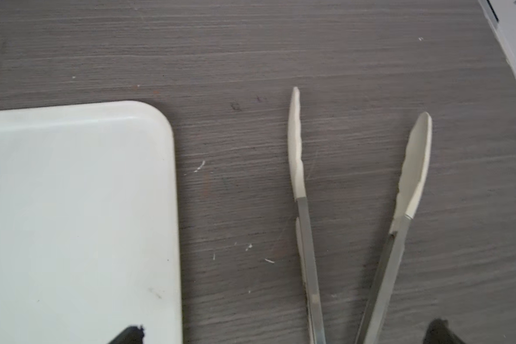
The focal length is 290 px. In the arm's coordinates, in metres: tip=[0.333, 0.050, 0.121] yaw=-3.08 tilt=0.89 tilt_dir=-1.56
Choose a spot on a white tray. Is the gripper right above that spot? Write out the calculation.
White tray: pixel (25, 227)
Spot straight below the gripper: (274, 326)
Offset right in the picture: about -0.174 m
Offset up in the picture: about 0.060 m
Picture right, in the arm's axes = (cos(yaw), sin(yaw)) = (cos(-3.08), sin(-3.08)) = (-0.998, -0.062)
Picture up, in the arm's axes = (-sin(yaw), cos(yaw)) = (0.062, -0.998)
Move = offset right * picture right + offset up * picture up = -0.174 * (-0.998, -0.062) + 0.060 * (0.062, -0.998) = (0.177, -0.049) m
Goal = tip + move = (0.333, 0.050) + (0.177, -0.049) = (0.510, 0.001) m
Length of the move = sqrt(0.177^2 + (-0.049)^2) = 0.184 m
Lined up (within 0.02 m)? 0.184 >= 0.02, so no
